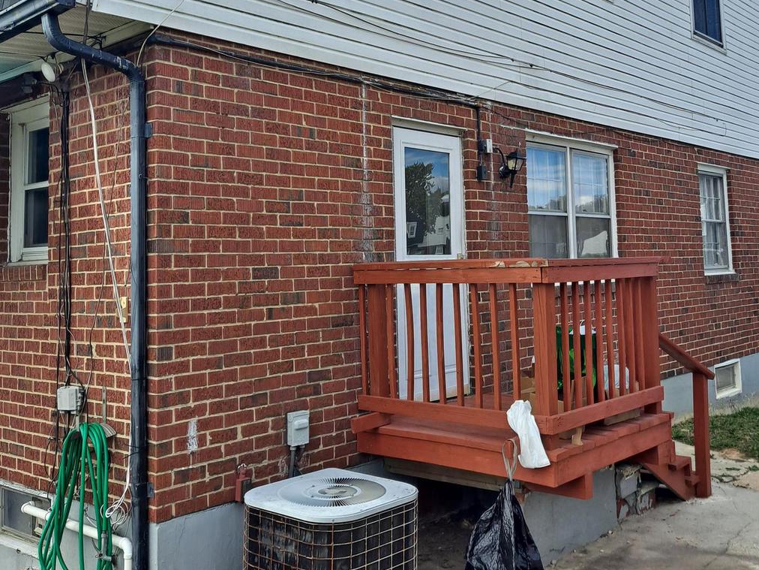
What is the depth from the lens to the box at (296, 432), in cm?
508.0
